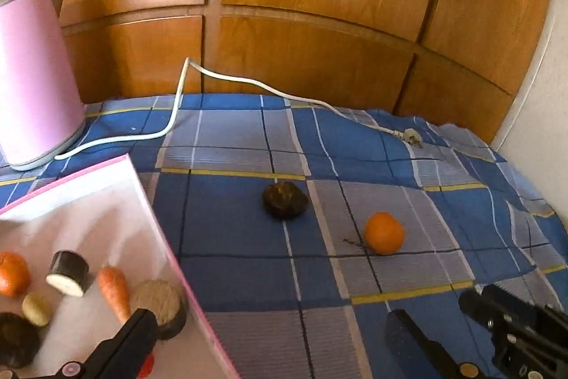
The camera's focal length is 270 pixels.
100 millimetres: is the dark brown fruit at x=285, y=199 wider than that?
no
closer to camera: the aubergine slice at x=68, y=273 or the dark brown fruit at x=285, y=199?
aubergine slice
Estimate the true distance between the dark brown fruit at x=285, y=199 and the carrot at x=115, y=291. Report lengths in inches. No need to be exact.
7
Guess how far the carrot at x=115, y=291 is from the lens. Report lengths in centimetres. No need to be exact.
17
